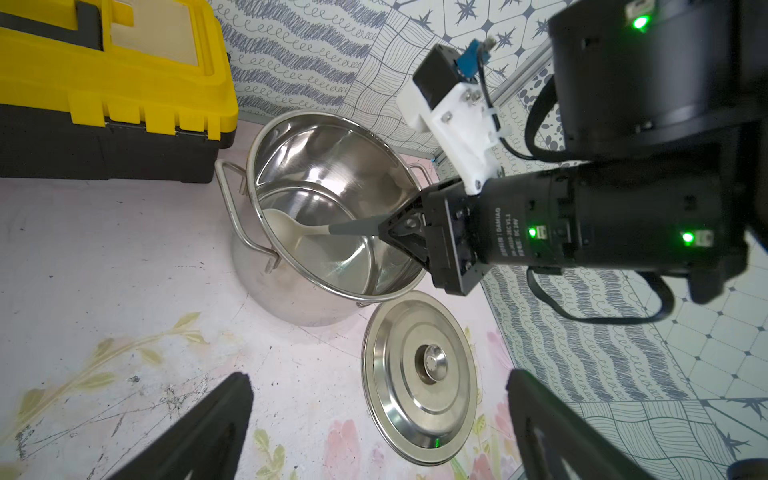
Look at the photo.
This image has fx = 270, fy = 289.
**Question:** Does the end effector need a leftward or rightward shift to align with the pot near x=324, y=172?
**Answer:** left

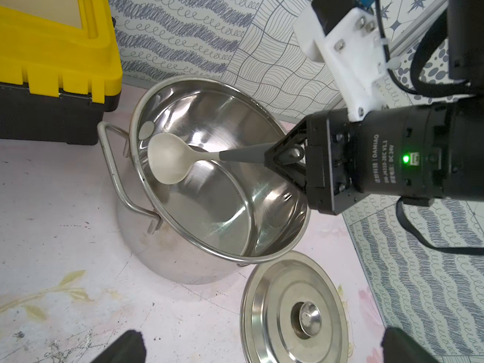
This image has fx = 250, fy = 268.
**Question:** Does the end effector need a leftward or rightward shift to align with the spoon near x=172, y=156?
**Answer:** left

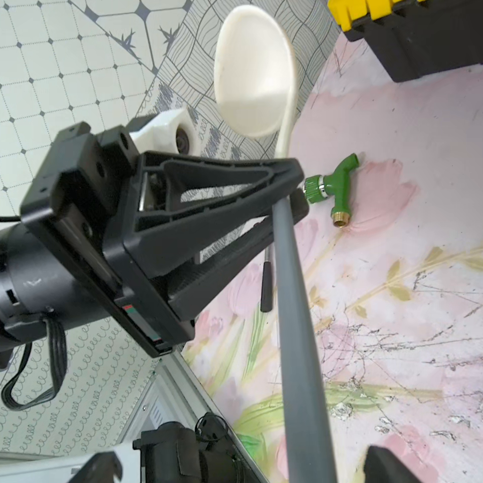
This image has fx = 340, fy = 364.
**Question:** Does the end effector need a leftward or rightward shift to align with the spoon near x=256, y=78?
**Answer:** right

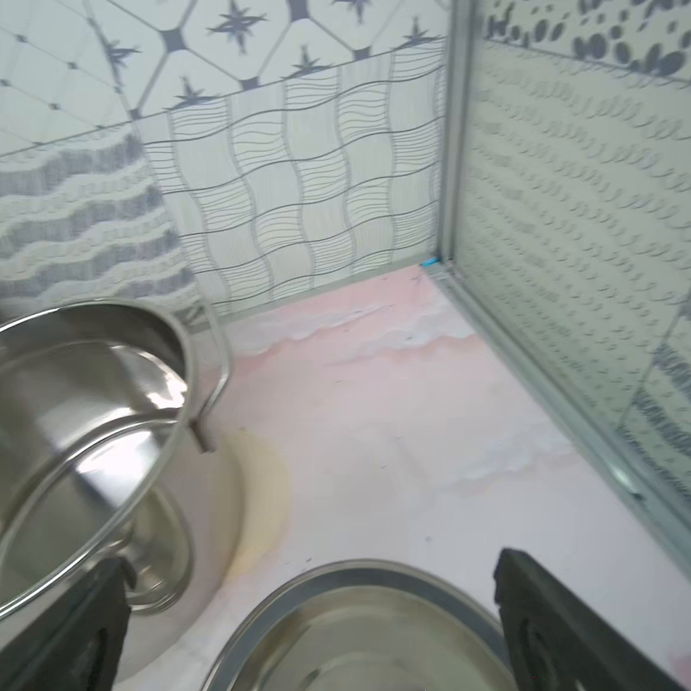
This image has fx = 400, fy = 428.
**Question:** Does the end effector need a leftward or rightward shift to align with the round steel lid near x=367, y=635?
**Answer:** right

